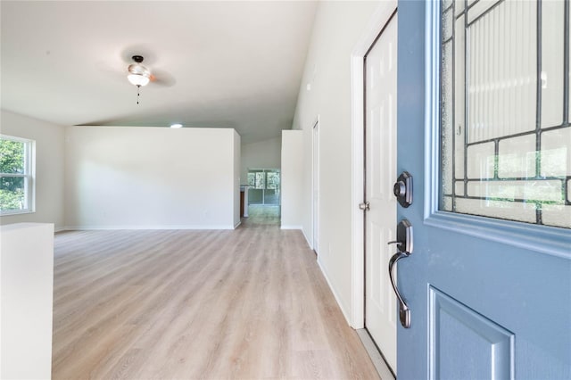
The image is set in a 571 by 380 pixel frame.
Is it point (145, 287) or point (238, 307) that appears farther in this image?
point (145, 287)

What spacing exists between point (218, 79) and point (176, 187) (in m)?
2.95

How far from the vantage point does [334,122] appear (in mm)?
2350

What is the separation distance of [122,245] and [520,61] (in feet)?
17.7

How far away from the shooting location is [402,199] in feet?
2.11

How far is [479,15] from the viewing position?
0.49 meters

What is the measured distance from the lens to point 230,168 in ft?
19.9

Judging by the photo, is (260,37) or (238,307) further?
(260,37)

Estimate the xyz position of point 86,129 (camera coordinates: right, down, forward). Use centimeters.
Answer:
(-497, -150, 582)

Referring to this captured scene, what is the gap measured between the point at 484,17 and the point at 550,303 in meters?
0.54

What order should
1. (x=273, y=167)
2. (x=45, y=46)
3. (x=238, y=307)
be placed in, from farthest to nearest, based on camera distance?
(x=273, y=167), (x=45, y=46), (x=238, y=307)

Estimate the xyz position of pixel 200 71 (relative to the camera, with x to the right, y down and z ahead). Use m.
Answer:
(-1.55, -2.15, 4.26)

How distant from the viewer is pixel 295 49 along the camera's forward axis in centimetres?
407

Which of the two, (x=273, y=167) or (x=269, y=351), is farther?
(x=273, y=167)

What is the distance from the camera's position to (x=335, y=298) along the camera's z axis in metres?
2.21

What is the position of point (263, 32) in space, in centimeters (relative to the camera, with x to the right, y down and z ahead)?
(-33, -234, 348)

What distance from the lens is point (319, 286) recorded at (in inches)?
99.3

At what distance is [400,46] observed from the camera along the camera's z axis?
67 cm

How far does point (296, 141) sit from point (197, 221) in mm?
3268

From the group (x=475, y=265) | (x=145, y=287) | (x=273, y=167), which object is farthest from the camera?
(x=273, y=167)

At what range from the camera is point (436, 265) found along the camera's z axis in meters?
0.52

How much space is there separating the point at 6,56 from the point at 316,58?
13.8 ft

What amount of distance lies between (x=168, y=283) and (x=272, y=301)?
1.29m
